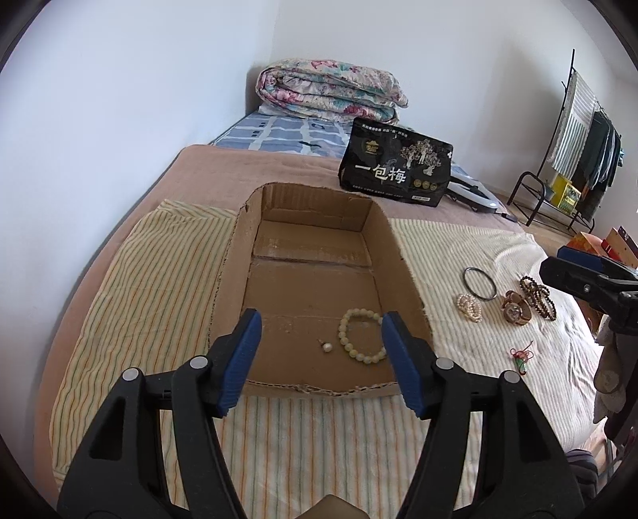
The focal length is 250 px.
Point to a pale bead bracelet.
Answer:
(361, 335)

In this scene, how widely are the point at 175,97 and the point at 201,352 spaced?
0.529m

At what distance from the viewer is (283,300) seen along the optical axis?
10.07 inches

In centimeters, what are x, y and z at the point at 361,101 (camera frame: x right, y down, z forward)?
(20.4, -73.1, 102.2)

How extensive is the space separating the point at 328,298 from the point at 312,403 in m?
0.116

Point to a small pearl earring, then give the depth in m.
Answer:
[326,345], 0.221 m

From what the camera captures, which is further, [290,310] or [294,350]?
[290,310]

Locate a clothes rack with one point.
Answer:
(578, 148)

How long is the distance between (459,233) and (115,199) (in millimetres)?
640

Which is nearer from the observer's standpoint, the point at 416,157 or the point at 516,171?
the point at 416,157

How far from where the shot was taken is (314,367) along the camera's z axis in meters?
0.205

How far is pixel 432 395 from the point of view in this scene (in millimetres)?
62

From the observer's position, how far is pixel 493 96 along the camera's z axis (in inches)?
49.78

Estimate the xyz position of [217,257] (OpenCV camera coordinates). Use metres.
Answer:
(-0.126, 0.007, 0.286)

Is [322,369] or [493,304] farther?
[493,304]

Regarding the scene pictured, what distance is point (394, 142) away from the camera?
0.445 meters

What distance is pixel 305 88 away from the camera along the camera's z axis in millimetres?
963

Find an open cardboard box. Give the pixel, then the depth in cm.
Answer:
(402, 258), 25.2 cm

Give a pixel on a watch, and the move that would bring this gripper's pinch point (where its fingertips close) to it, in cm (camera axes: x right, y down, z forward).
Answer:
(514, 310), offset (29.3, 5.3, 14.6)

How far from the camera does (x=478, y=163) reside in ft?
5.501

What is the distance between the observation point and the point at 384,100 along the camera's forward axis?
100.9cm

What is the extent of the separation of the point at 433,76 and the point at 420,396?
1891mm
